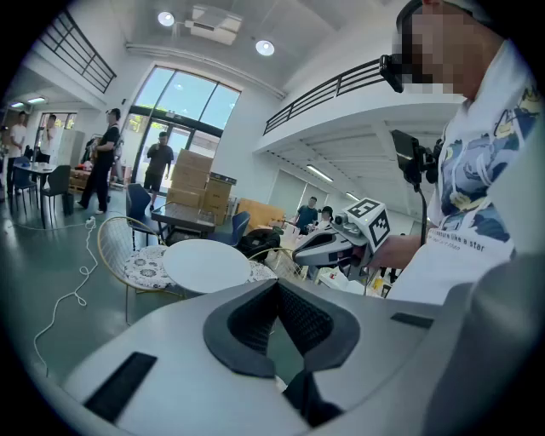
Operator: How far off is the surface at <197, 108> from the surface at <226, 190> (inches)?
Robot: approximately 103.4 inches
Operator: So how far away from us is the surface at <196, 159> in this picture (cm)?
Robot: approximately 233.7 centimeters
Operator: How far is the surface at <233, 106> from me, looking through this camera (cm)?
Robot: approximately 306.9 centimeters
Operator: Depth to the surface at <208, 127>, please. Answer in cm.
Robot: approximately 304.8 centimeters
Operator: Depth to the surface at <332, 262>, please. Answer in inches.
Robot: approximately 9.1 inches
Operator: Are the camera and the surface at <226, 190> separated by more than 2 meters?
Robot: yep
